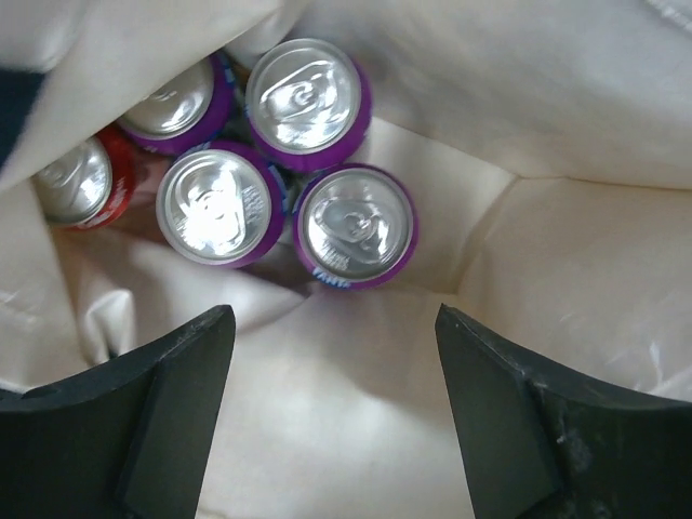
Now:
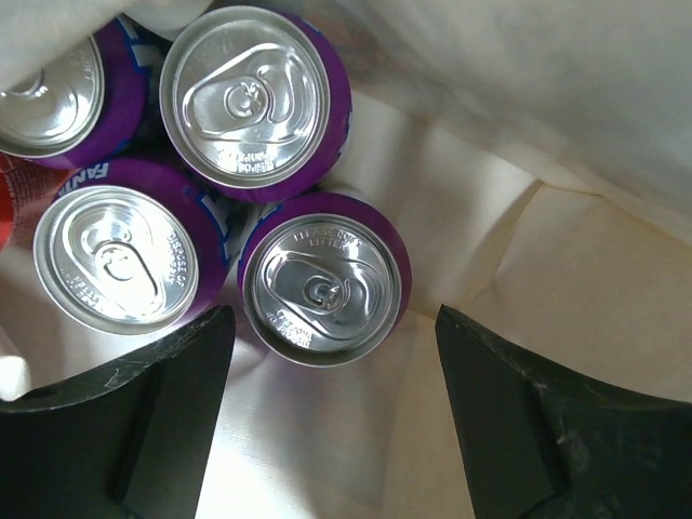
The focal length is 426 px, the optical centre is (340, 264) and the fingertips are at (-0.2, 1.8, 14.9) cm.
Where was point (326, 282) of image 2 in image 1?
[358, 218]
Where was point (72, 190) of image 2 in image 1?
[186, 156]
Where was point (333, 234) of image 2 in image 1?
[363, 183]
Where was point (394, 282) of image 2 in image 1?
[406, 219]
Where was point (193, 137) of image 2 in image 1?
[266, 123]
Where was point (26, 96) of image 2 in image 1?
[159, 99]
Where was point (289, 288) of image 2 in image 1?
[332, 222]
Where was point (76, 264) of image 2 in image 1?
[184, 208]
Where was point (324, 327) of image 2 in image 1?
[357, 252]
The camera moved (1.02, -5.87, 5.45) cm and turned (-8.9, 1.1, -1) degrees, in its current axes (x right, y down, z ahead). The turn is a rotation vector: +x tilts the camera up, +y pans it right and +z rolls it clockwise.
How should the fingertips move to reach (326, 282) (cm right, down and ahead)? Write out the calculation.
Same point in image 1: (358, 218)
Lens distortion: small
Without the rotation = (358, 218) rotated by (8.9, -1.1, 1) degrees = (352, 150)
Parallax in y = 150 − 282 = -132 px
Pixels from centre = 150 − 264 = -114 px
Depth = (focal length × move down − pixels from centre × move ahead) ÷ parallax = (426 × (-5.87) − (-114) × 5.45) ÷ (-132) = (-2500.62 − (-621.3)) ÷ (-132) = -1879.32 ÷ (-132) = 14.2 cm
Right of the camera = (x − centre x) × depth ÷ focal length = (326 − 340) × 14.2 ÷ 426 = -0.5 cm
Down from the camera = (y − centre y) × depth ÷ focal length = (282 − 264) × 14.2 ÷ 426 = 0.6 cm
Offset = (right, down, depth) − fingertips = (-0.5, 0.6, 14.2) − (-0.2, 1.8, 14.9) = (-0.3, -1.2, -0.7) cm
Between the fingers? maybe
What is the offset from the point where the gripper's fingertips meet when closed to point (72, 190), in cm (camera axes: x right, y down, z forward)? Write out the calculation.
Same point in image 1: (186, 156)
Lens distortion: small
Without the rotation = (186, 156) rotated by (8.9, -1.1, 1) degrees = (171, 78)
Parallax in y = 78 − 190 = -112 px
Pixels from centre = 78 − 264 = -186 px
Depth = (focal length × move down − pixels from centre × move ahead) ÷ parallax = (426 × (-5.87) − (-186) × 5.45) ÷ (-112) = (-2500.62 − (-1013.7)) ÷ (-112) = -1486.92 ÷ (-112) = 13.3 cm
Right of the camera = (x − centre x) × depth ÷ focal length = (72 − 340) × 13.3 ÷ 426 = -8.4 cm
Down from the camera = (y − centre y) × depth ÷ focal length = (190 − 264) × 13.3 ÷ 426 = -2.3 cm
Offset = (right, down, depth) − fingertips = (-8.4, -2.3, 13.3) − (-0.2, 1.8, 14.9) = (-8.2, -4.1, -1.6) cm
Between the fingers? no
